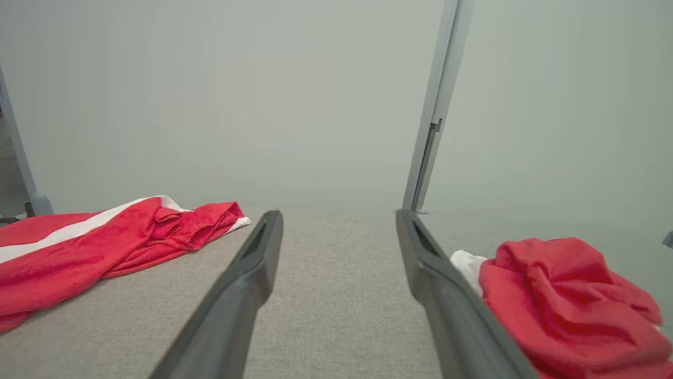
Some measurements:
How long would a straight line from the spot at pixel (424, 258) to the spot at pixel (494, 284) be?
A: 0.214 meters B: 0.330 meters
A
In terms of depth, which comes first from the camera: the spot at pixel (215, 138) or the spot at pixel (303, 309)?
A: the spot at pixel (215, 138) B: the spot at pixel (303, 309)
B
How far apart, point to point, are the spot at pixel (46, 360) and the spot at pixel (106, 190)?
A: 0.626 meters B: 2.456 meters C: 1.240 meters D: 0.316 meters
A
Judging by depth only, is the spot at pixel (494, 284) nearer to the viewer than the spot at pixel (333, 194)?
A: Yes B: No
A
